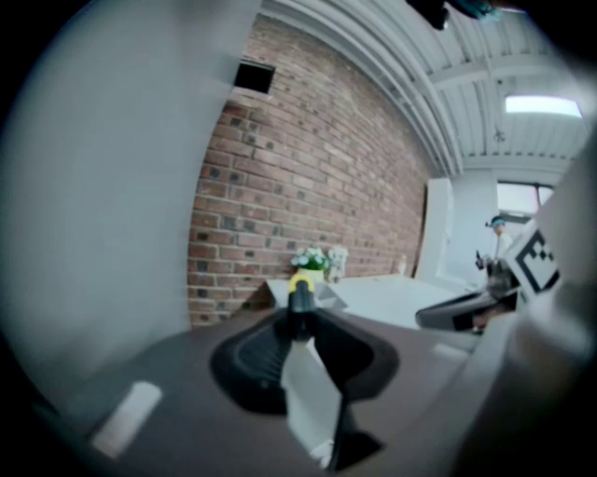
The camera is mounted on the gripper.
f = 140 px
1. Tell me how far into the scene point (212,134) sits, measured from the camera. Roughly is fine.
407 millimeters
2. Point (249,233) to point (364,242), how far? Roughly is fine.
709 millimeters
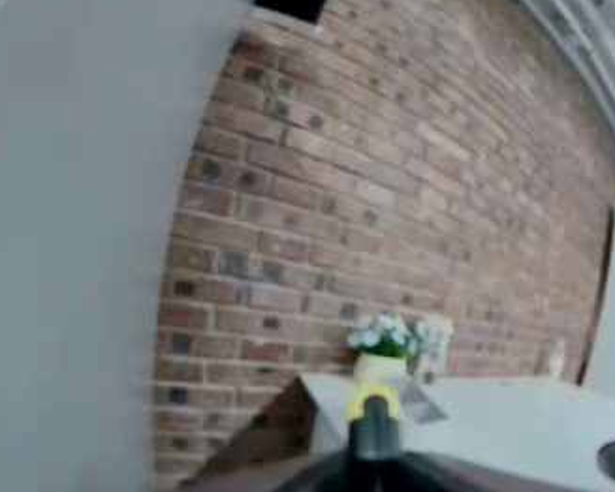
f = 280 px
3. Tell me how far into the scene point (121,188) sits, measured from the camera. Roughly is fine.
226 millimeters
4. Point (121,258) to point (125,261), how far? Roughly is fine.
15 millimeters
